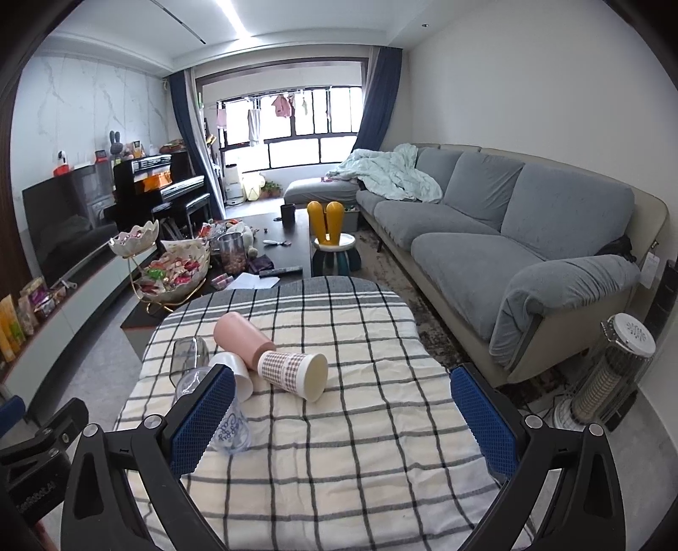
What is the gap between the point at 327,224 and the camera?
1.508 metres

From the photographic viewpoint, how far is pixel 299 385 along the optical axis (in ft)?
1.100

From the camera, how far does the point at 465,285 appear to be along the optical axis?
2.748 feet

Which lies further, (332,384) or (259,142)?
(259,142)

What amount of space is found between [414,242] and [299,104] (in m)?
3.690

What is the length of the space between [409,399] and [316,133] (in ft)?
15.818

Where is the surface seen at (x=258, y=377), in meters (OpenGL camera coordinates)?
(-0.142, -0.143, -0.408)

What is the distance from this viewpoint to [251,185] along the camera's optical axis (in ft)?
14.253

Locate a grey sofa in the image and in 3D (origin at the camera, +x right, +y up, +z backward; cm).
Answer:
(487, 237), at (75.8, 28.7, -120.4)

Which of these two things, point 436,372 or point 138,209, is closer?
point 436,372

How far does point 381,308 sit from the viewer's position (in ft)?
1.839

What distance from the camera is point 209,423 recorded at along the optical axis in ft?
0.259

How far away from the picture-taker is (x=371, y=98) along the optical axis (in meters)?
2.679

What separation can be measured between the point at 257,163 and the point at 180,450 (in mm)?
5055

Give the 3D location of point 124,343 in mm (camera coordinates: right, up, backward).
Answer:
(-1341, -315, -1161)

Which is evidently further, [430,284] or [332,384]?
[430,284]

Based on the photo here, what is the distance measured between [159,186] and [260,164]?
2.740 meters

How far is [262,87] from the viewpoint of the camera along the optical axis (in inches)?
119.82
